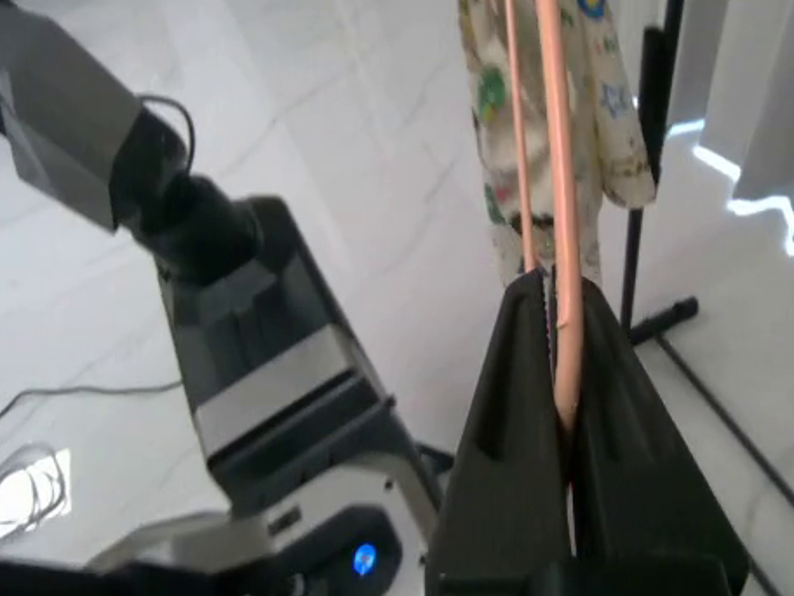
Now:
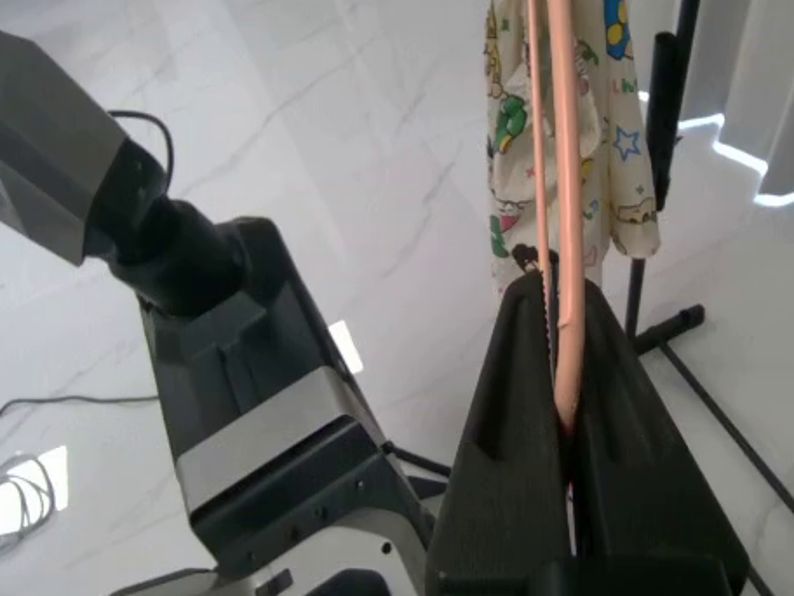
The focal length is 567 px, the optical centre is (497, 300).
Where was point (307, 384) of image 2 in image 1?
[314, 340]
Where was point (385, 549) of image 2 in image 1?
[387, 486]
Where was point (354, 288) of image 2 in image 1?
[357, 283]
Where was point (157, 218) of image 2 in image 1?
[178, 190]
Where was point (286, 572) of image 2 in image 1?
[296, 507]
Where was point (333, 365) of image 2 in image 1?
[339, 323]
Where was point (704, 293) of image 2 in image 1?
[694, 288]
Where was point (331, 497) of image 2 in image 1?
[338, 443]
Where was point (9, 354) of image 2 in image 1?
[21, 348]
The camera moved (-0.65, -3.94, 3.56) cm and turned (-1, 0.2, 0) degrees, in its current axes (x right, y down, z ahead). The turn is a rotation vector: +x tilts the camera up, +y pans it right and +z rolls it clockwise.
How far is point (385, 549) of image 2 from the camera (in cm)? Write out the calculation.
Same point in image 1: (387, 486)
Lens distortion: small
With the camera's turn undone = (387, 486) rotated by (1, -0.2, 0) degrees = (386, 475)
Parallax in y = 475 − 549 = -74 px
Pixels from centre = 475 − 300 = 175 px
Depth = (focal length × move down − pixels from centre × move ahead) ÷ parallax = (567 × (-3.94) − 175 × 3.56) ÷ (-74) = (-2233.98 − 623) ÷ (-74) = -2856.98 ÷ (-74) = 38.6 cm
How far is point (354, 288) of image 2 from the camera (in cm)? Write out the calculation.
Same point in image 1: (357, 283)
Lens distortion: small
With the camera's turn undone = (357, 283) rotated by (1, -0.2, 0) degrees = (355, 273)
Parallax in y = 273 − 288 = -15 px
Pixels from centre = 273 − 300 = -27 px
Depth = (focal length × move down − pixels from centre × move ahead) ÷ parallax = (567 × (-3.94) − (-27) × 3.56) ÷ (-15) = (-2233.98 − (-96.12)) ÷ (-15) = -2137.86 ÷ (-15) = 142.5 cm
